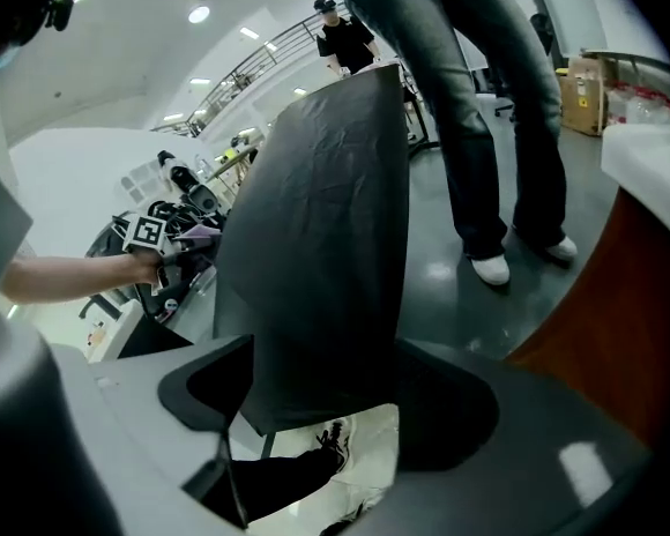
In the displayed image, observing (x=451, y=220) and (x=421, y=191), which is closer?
(x=451, y=220)

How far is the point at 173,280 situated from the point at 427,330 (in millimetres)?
625

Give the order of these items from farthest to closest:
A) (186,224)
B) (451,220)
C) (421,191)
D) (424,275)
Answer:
(186,224) > (421,191) > (451,220) > (424,275)

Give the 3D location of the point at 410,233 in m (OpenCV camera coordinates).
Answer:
(0.333, -0.145, 0.731)

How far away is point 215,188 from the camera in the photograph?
3.07 metres

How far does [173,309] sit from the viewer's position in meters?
1.29

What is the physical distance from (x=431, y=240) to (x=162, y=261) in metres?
0.83

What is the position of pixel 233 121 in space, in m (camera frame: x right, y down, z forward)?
(-3.206, -4.681, 3.998)

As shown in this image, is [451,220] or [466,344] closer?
[466,344]

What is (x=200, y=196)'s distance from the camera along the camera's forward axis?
1.96 m

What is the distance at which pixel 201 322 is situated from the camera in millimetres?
1008

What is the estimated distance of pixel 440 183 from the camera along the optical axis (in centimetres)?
87.5

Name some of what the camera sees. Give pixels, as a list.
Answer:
- umbrella [313,231]
- thin rod [226,460]

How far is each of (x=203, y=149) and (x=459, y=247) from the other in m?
5.44

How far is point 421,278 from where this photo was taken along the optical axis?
568 mm

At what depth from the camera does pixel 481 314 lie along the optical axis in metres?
0.41

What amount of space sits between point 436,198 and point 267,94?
19.692 ft

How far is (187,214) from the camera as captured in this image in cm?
112.3
